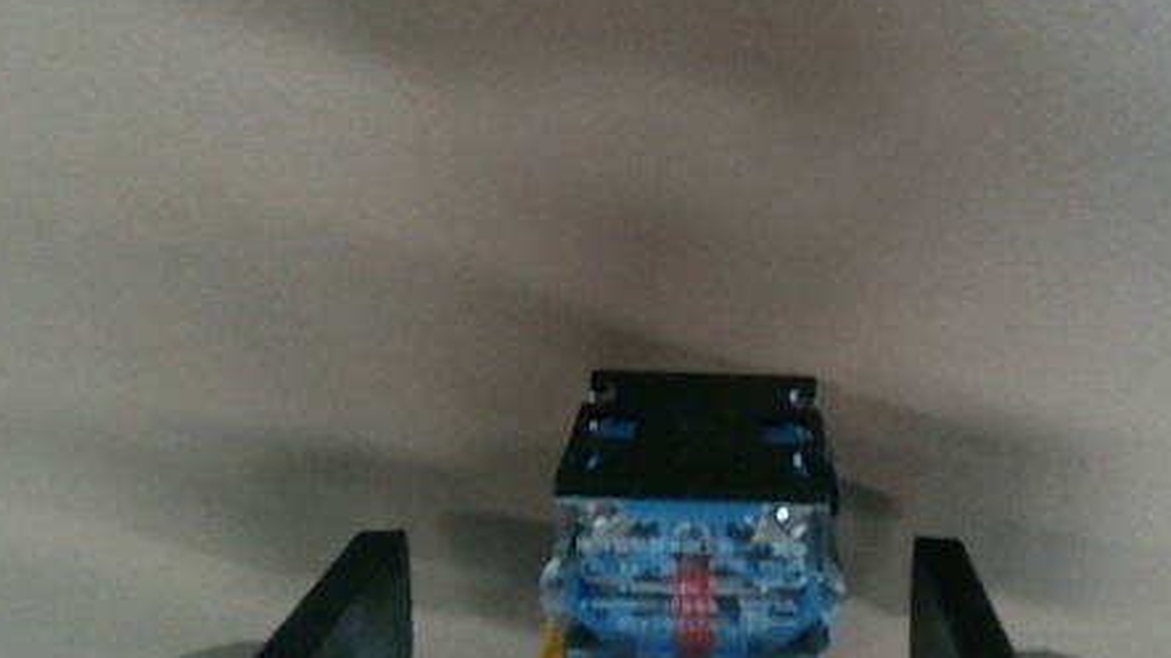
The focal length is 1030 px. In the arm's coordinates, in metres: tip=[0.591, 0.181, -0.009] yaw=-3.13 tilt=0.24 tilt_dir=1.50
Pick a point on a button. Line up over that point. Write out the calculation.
Button: pixel (678, 582)
Spot straight below the gripper: (668, 574)
Error right in the image: about 0.004 m
Error up in the image: about 0.027 m
Image right, in the arm's axes = (cos(yaw), sin(yaw)) = (cos(-3.13), sin(-3.13)) = (-1.000, -0.012)
Image up, in the arm's axes = (-sin(yaw), cos(yaw)) = (0.012, -1.000)
Move = error right * image right + error up * image up = 0.004 * (-1.000, -0.012) + 0.027 * (0.012, -1.000) = (-0.004, -0.027) m
New position = tip + move = (0.591, 0.181) + (-0.004, -0.027) = (0.587, 0.154) m
Length of the move = sqrt((-0.004)^2 + (-0.027)^2) = 0.027 m
Lined up before moving (within 0.02 m)? 0.027 >= 0.02, so no
